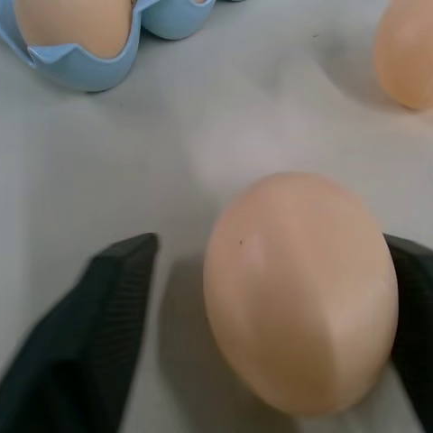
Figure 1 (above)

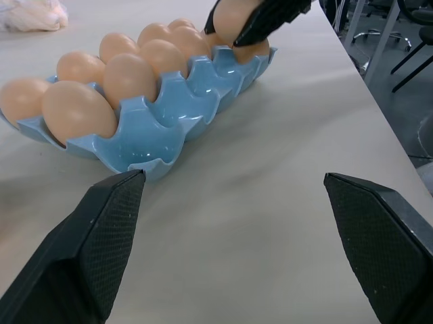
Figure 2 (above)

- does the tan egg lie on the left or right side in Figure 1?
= right
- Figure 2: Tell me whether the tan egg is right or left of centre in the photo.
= left
